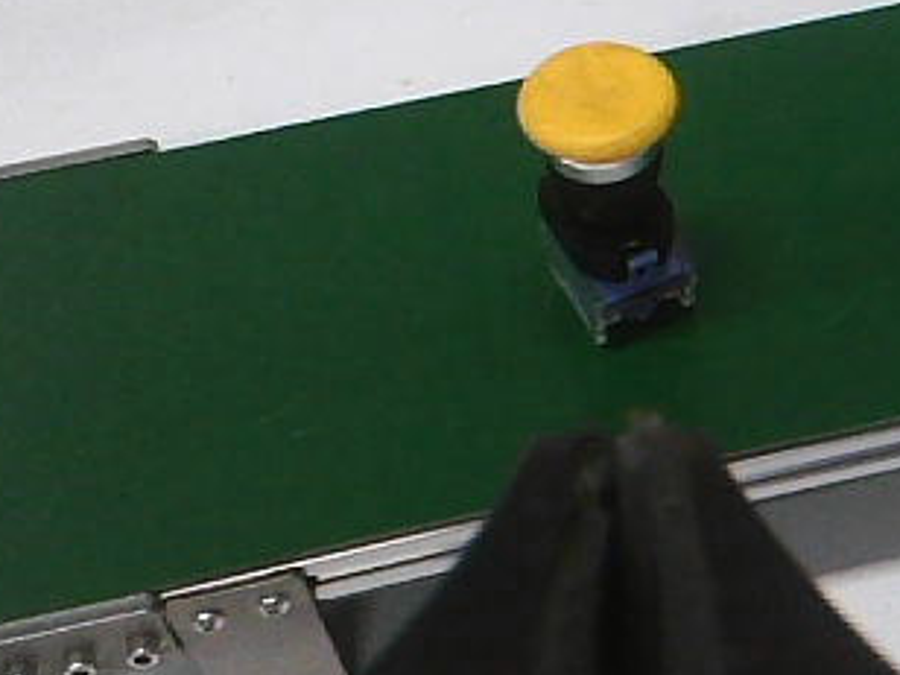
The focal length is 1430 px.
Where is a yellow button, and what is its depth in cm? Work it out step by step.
Position in the image: (600, 103)
Opposite edges: (518, 102), (679, 102)
Size in pixels = 679 - 518 = 161 px
True size ~ 3.7 cm
Distance = focal length * true size / size in pixels = 1430 * 3.7 / 161 = 32.9 cm
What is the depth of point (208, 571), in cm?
34.1
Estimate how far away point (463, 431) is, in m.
0.362
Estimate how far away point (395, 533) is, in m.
0.345
